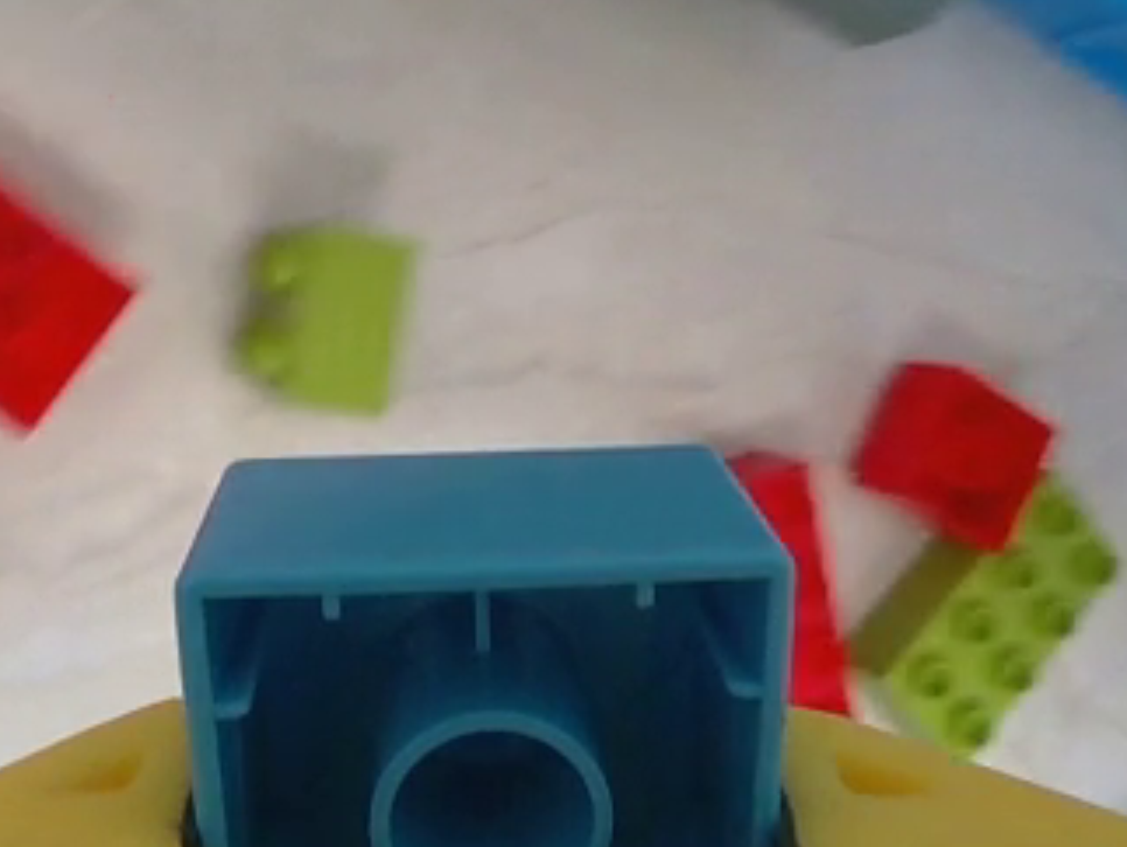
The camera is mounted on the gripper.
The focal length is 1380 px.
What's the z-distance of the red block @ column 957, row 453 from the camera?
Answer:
29.6 cm
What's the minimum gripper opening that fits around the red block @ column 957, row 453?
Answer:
3.8 cm
